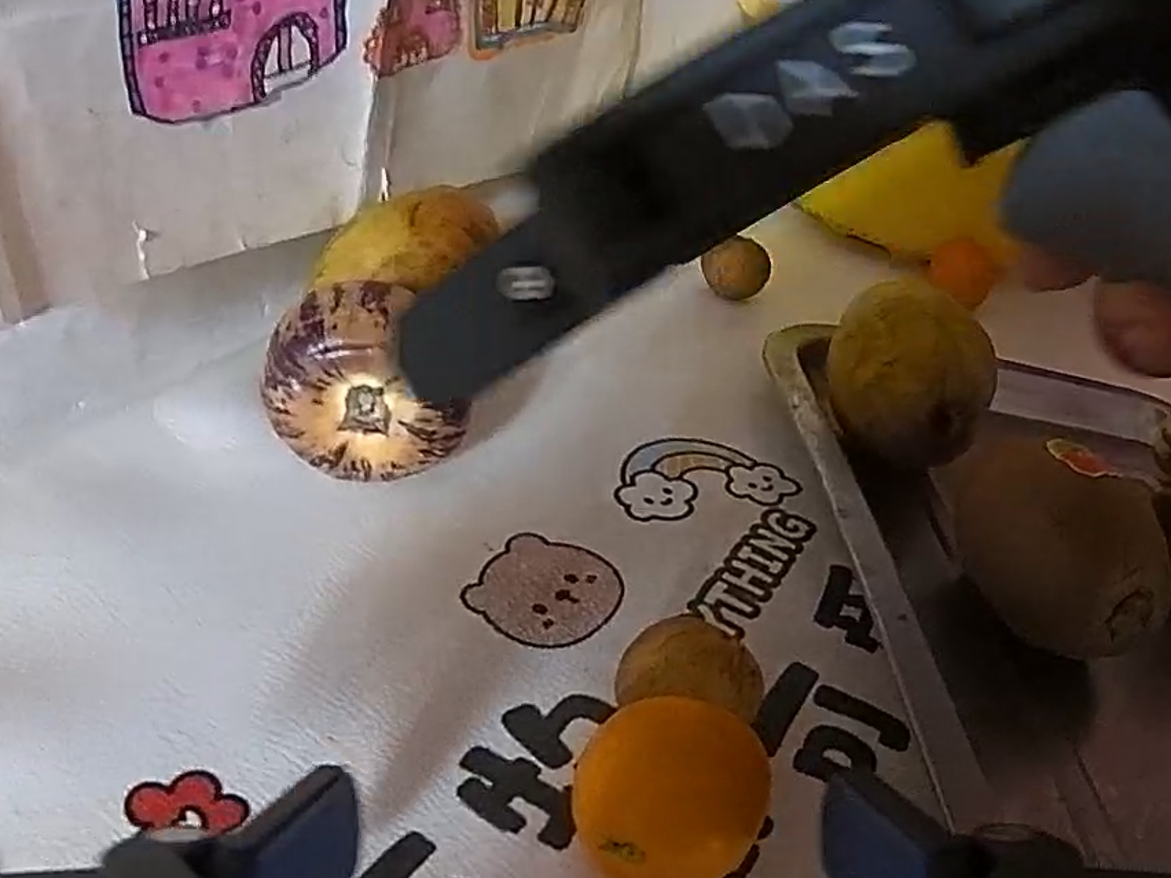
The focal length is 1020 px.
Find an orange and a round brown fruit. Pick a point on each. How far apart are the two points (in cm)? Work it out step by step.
Orange: pixel (668, 785), depth ≈ 16.1 cm
Round brown fruit: pixel (341, 407), depth ≈ 23.2 cm
Offset across the image ≈ 9.9 cm
Depth offset = 23.2 - 16.1 = 7.1 cm
Distance = √(offset across the image² + depth offset²) = √(9.9² + 7.1²) = 12.2 cm
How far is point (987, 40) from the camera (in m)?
0.096
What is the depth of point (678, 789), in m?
0.161
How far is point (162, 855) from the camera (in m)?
0.092
